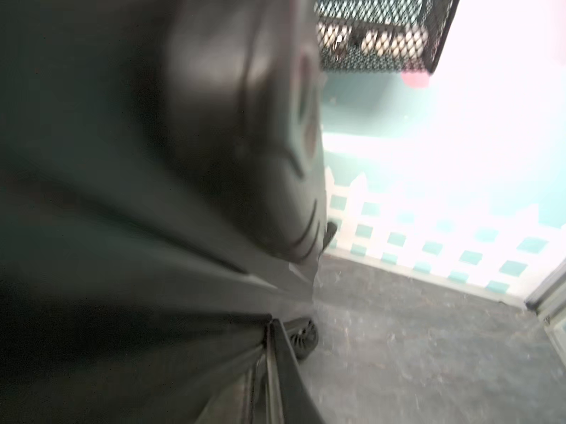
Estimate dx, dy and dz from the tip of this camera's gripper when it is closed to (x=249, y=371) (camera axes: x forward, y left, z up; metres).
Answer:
(-0.024, 0.002, 0.004)

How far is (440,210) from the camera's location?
1.428ft

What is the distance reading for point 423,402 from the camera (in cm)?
32.3

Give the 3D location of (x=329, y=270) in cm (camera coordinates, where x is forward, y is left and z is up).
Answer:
(48.0, -8.9, -10.6)

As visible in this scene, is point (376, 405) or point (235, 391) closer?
point (235, 391)

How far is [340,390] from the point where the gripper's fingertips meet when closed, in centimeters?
29.4

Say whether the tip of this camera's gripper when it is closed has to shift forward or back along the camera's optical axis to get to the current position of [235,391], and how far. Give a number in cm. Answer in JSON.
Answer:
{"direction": "back", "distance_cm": 3.2}

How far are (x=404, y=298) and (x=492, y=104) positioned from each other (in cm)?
30.0

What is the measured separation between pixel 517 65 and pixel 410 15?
0.664 feet

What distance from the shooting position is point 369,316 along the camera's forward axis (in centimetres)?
41.1

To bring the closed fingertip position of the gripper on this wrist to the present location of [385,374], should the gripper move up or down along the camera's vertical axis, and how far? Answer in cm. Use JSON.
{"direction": "down", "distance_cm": 15.7}

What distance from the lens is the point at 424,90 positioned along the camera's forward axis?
1.158 feet

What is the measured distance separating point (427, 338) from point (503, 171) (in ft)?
0.845

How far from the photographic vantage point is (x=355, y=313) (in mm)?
413

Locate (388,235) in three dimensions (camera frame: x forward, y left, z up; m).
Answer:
(0.490, -0.205, -0.043)

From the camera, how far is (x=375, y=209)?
1.553 feet

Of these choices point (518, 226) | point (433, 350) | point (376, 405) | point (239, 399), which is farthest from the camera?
point (518, 226)

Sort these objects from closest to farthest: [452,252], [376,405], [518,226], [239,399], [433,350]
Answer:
[239,399], [376,405], [433,350], [518,226], [452,252]

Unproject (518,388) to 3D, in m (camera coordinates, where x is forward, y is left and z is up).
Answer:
(0.346, -0.305, -0.215)

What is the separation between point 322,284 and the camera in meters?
0.453

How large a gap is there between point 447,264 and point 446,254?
0.86 inches

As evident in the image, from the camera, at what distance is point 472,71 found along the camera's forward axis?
327 millimetres

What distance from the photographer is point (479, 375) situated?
0.355 m

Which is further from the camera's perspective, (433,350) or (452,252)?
(452,252)

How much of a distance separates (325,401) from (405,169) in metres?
0.344

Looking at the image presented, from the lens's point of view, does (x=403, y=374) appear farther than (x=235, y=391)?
Yes

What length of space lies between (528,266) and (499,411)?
235mm
